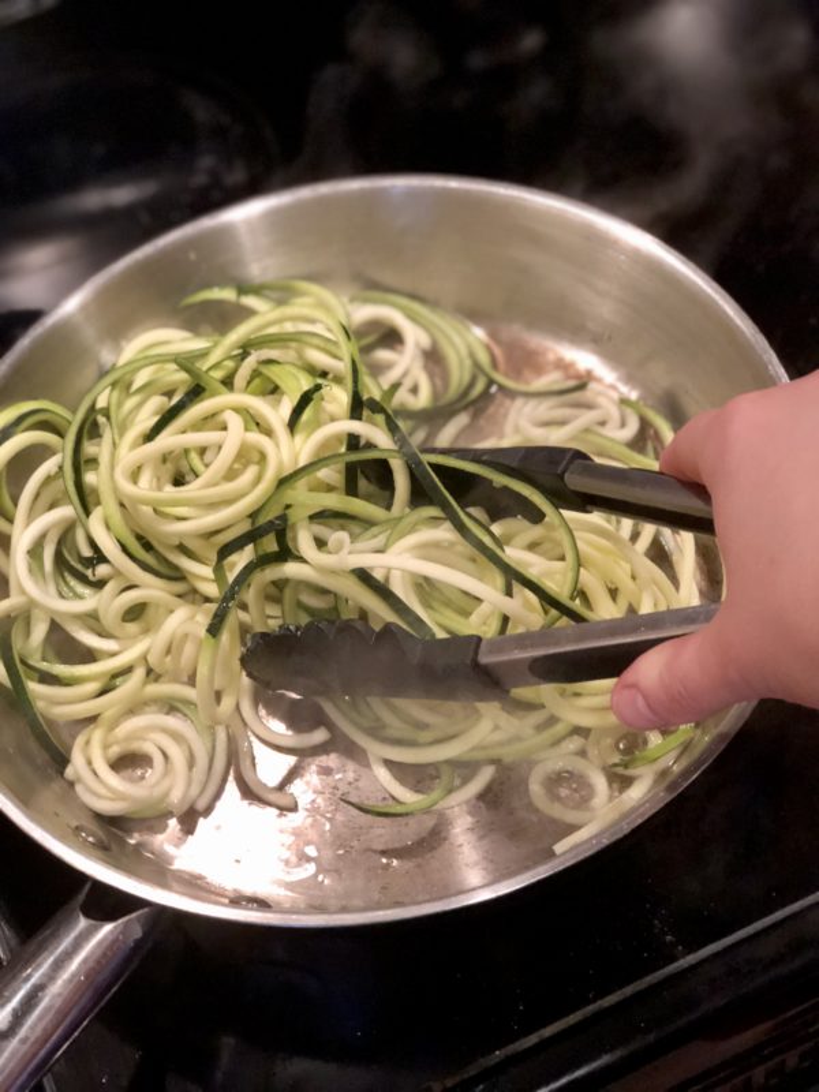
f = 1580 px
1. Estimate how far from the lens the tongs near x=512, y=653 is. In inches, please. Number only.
20.0
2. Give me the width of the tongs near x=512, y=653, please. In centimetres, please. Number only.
8.6
